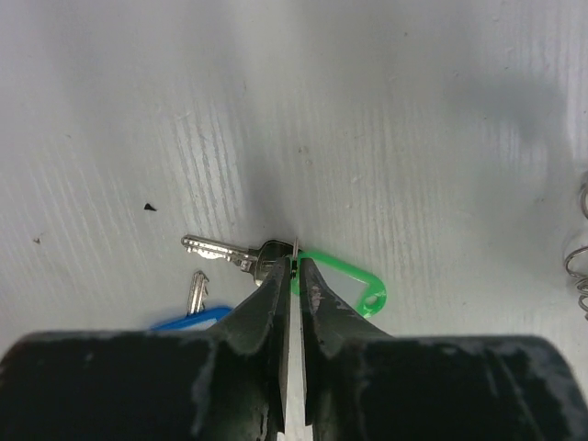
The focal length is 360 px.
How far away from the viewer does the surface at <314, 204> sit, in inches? Somewhere near 6 in.
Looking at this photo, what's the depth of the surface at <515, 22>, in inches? 5 in.
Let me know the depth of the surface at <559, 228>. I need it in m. Estimated at 0.16 m.
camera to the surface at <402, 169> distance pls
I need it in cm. Estimated at 15 cm.
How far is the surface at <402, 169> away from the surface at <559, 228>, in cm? Straight line: 8 cm.
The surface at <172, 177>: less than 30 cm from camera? yep
